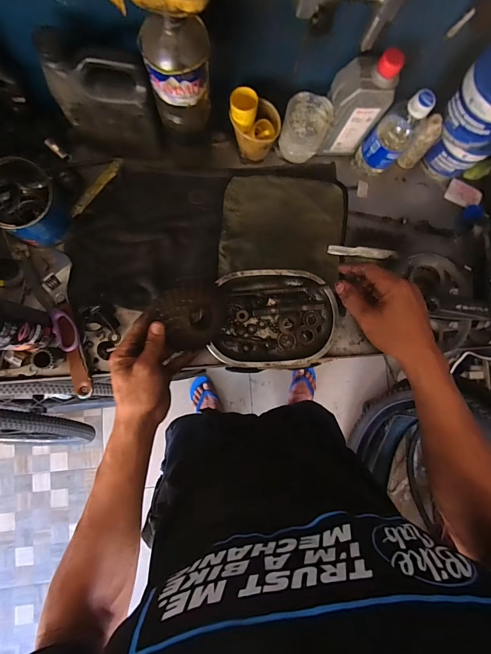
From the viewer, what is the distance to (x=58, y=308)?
0.526 m

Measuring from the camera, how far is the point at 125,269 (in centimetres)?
55.6

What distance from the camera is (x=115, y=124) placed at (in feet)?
1.554

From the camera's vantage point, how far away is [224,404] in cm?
141.1

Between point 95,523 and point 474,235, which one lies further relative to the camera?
point 474,235

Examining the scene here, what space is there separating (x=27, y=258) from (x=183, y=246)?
0.248 m

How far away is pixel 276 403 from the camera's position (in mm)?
1390

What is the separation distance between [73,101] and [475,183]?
71.8 centimetres

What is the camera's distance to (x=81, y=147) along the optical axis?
0.583 metres

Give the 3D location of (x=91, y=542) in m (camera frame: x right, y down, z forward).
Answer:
(-0.164, 0.230, 0.356)

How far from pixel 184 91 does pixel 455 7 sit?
0.359 m

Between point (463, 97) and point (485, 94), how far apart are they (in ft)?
0.097

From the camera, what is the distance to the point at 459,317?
56.3 cm

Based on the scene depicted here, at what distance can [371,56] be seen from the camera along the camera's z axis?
455mm

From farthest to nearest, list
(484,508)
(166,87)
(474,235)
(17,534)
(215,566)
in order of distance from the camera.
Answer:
1. (17,534)
2. (474,235)
3. (166,87)
4. (484,508)
5. (215,566)

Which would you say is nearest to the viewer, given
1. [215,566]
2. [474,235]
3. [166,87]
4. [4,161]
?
[215,566]

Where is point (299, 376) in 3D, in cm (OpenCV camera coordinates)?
(22.5, 20.5, 138.8)

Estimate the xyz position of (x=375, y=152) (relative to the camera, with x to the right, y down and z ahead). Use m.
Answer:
(0.216, -0.292, 0.558)

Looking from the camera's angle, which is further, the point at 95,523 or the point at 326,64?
the point at 326,64

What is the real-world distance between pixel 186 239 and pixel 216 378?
35.73 inches

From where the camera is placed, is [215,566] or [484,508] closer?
[215,566]

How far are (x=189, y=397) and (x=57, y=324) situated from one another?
90.6 centimetres

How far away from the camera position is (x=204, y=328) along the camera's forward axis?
1.409 ft
